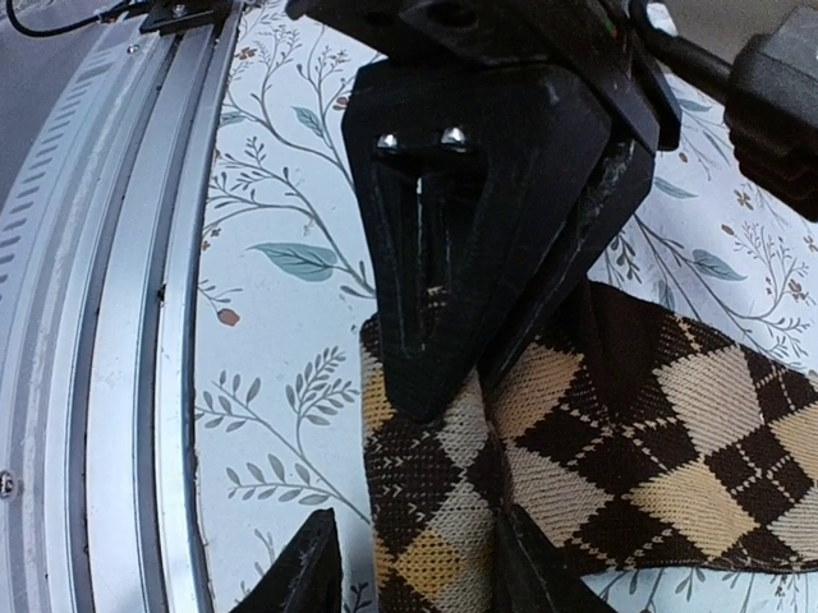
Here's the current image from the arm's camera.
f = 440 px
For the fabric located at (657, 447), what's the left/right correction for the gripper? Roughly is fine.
70 mm to the right.

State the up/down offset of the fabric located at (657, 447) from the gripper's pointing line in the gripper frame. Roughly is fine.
3 mm up.

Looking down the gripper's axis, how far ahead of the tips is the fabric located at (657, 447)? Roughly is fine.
17 mm.

